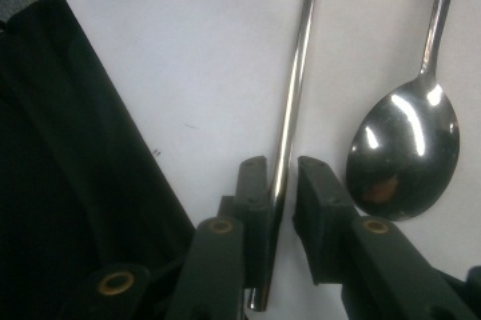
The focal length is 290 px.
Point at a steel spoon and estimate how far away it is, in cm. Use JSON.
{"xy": [405, 147], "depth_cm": 10.1}
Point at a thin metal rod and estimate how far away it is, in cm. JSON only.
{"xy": [259, 302], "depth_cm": 9.0}
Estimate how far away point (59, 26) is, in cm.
19.0
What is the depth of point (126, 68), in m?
0.13
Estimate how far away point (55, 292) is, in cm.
13.5
